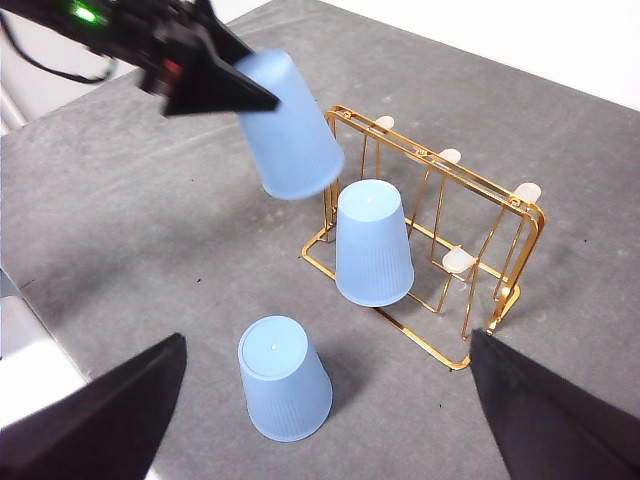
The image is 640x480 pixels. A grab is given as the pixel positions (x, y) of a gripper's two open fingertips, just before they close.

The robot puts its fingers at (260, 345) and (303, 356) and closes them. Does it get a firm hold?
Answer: No

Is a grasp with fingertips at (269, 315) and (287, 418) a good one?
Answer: Yes

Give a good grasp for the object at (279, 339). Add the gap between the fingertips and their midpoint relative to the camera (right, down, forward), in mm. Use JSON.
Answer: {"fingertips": [[228, 408], [322, 321]], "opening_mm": 88, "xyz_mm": [-35, 88, 319]}

